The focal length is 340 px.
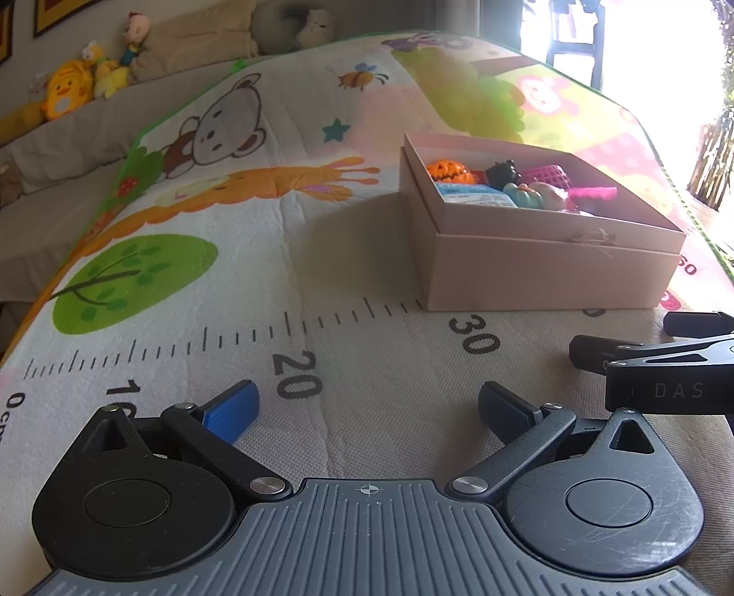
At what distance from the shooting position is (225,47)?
847mm

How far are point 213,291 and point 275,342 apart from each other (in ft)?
0.23

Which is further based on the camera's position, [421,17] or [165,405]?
[421,17]

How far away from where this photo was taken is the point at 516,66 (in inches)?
17.43

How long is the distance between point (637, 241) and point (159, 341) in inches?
12.06

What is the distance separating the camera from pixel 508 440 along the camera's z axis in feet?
0.35

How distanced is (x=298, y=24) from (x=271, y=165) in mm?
888

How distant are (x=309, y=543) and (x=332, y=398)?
11.0 cm

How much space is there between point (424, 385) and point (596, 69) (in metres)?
3.04

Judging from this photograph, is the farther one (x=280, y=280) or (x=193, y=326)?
(x=280, y=280)

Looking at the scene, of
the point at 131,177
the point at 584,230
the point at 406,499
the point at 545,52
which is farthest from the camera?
the point at 545,52

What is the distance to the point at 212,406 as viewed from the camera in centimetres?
10.2

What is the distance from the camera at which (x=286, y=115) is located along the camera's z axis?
0.52 meters

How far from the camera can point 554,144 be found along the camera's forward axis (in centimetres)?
41.3

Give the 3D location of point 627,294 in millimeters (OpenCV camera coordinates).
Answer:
(186, -6, 195)

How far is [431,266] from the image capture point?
18.4 cm

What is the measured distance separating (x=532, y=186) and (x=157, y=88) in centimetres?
122.0

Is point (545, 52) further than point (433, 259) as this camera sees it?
Yes

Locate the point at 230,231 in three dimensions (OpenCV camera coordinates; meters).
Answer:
(-0.124, -0.064, 0.286)

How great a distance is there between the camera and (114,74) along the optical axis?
788mm

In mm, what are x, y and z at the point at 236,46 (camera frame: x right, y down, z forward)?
(-443, -866, 857)

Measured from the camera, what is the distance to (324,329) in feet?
0.63

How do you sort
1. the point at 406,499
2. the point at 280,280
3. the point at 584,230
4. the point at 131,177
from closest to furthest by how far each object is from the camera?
1. the point at 406,499
2. the point at 584,230
3. the point at 280,280
4. the point at 131,177
